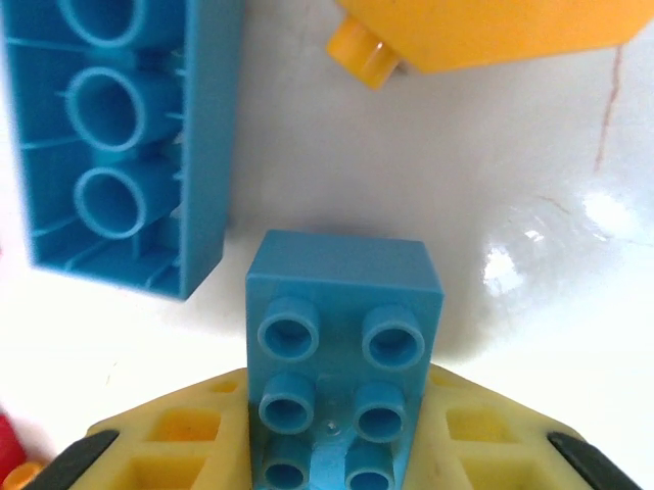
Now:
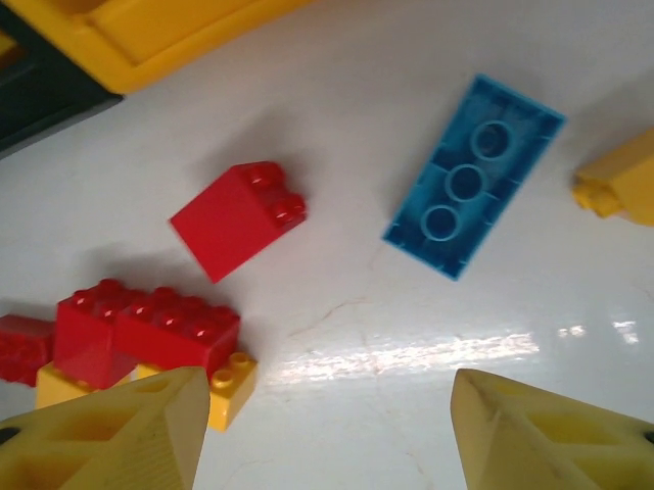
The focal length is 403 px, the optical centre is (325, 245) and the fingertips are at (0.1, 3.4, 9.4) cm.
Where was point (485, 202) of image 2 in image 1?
[157, 137]
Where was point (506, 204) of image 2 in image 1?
[187, 125]
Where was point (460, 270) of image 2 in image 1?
[180, 280]
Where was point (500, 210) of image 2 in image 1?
[184, 142]
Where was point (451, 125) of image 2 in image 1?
out of view
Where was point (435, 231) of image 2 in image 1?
[108, 220]
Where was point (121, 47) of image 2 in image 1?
out of view
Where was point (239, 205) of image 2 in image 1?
out of view
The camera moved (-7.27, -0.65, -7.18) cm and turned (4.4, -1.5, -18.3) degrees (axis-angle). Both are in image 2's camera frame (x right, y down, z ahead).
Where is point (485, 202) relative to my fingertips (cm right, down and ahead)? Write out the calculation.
Same point in image 1: (157, 137)
Lens distortion: small
Without the rotation = (157, 137) rotated by (-4.4, 1.5, 18.3) degrees = (209, 126)
Disparity in x = 209 − 485 = -276 px
Pixels from centre = 209 − 325 = -116 px
Depth = (focal length × move right − pixels from centre × move ahead) / disparity = (403 × (-7.27) − (-116) × (-7.18)) / (-276) = (-2929.81 − 832.88) / (-276) = -3762.69 / (-276) = 13.6 cm
Right of the camera = (x − centre x) × depth / focal length = (485 − 325) × 13.6 / 403 = 5.4 cm
Down from the camera = (y − centre y) × depth / focal length = (202 − 245) × 13.6 / 403 = -1.5 cm
Offset = (right, down, depth) − fingertips = (5.4, -1.5, 13.6) − (0.1, 3.4, 9.4) = (5.3, -4.9, 4.2) cm
Between the fingers? no
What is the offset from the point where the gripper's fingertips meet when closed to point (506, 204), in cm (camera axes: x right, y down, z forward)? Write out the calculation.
Same point in image 1: (187, 125)
Lens distortion: small
Without the rotation = (187, 125) rotated by (-4.4, 1.5, 18.3) degrees = (240, 124)
Disparity in x = 240 − 506 = -266 px
Pixels from centre = 240 − 325 = -85 px
Depth = (focal length × move right − pixels from centre × move ahead) / disparity = (403 × (-7.27) − (-85) × (-7.18)) / (-266) = (-2929.81 − 610.3) / (-266) = -3540.11 / (-266) = 13.3 cm
Right of the camera = (x − centre x) × depth / focal length = (506 − 325) × 13.3 / 403 = 6.0 cm
Down from the camera = (y − centre y) × depth / focal length = (204 − 245) × 13.3 / 403 = -1.4 cm
Offset = (right, down, depth) − fingertips = (6.0, -1.4, 13.3) − (0.1, 3.4, 9.4) = (5.9, -4.8, 3.9) cm
Between the fingers? no
